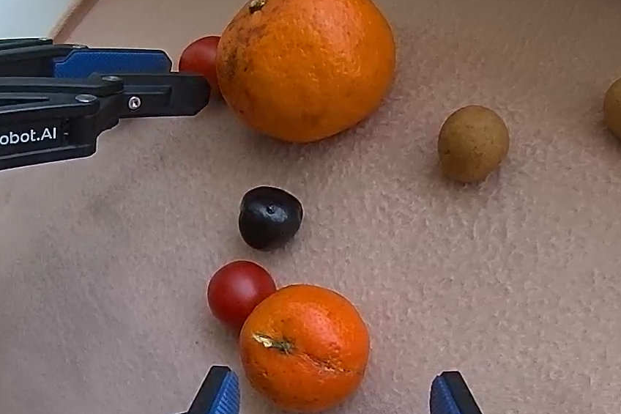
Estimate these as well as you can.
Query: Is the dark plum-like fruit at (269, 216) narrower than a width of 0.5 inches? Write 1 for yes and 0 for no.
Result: 0
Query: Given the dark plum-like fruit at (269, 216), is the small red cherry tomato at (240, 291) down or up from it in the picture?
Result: down
